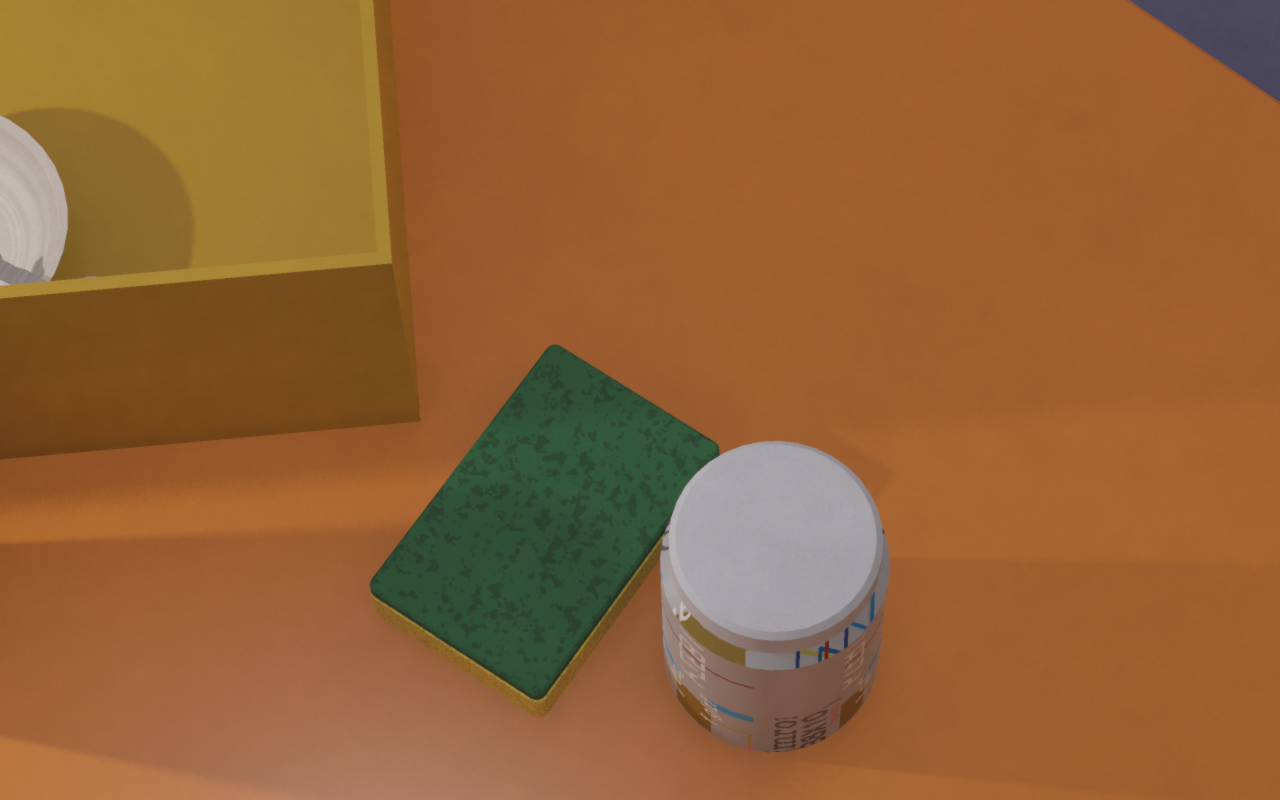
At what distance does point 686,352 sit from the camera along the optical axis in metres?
1.24

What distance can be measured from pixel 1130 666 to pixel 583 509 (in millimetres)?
182

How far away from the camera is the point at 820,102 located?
4.191ft

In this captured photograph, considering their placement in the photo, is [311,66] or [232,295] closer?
[232,295]

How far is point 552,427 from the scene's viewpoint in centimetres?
120.5

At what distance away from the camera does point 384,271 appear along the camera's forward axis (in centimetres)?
112.7

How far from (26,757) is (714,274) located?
277mm

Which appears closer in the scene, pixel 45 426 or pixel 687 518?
pixel 687 518

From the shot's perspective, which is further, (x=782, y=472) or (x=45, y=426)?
(x=45, y=426)

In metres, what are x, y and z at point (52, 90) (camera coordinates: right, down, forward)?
(-0.201, -0.106, 1.281)

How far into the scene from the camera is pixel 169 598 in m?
1.21

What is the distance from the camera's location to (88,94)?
128.1 cm

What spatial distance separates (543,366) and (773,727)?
0.476 ft

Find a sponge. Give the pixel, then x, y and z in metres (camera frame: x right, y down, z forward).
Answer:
(542,530), at (-0.031, 0.042, 1.190)

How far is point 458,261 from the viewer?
1.26 metres

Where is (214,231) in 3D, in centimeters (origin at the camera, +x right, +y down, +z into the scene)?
(-14.3, -5.7, 125.9)

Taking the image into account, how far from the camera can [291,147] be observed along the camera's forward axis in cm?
127.1

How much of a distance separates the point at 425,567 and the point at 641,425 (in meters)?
0.08
